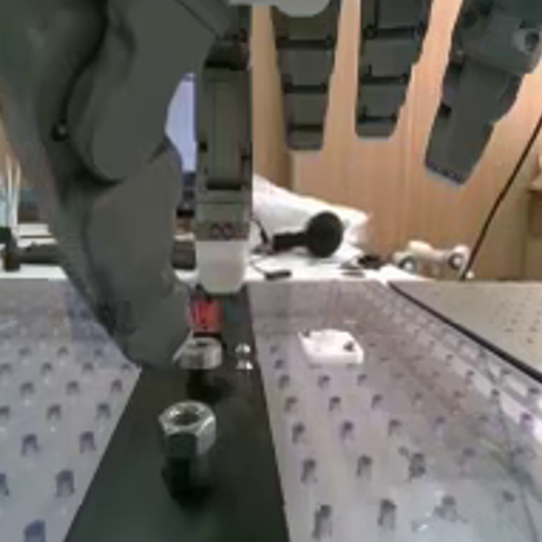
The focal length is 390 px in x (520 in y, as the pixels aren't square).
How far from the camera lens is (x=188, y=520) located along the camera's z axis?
125mm

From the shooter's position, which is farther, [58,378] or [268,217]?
[268,217]

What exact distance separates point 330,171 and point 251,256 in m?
1.68

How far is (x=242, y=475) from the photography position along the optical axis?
0.15m

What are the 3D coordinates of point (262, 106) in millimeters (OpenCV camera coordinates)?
(-57, -851, 2678)

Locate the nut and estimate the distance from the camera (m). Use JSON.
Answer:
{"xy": [188, 418], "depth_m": 0.147}

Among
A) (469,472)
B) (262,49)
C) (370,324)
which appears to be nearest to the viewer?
(469,472)

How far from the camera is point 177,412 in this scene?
0.475 feet

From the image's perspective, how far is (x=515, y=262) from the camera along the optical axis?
116.08 inches

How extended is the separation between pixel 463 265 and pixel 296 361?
105.24 inches

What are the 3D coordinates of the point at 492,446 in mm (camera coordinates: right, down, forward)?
(104, 62, 178)

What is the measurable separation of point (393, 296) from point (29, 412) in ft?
1.16

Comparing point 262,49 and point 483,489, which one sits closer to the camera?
point 483,489

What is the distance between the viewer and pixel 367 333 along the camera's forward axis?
32.0 centimetres

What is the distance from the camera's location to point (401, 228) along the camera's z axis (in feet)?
8.99

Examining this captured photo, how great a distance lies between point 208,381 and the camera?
0.698 ft

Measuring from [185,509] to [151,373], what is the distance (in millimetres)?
98

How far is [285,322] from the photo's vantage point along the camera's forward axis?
34.0cm
